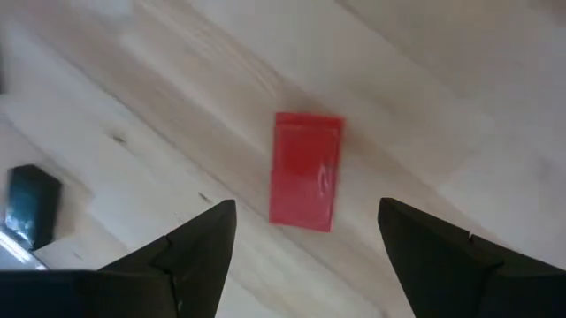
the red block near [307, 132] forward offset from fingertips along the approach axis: 4 cm
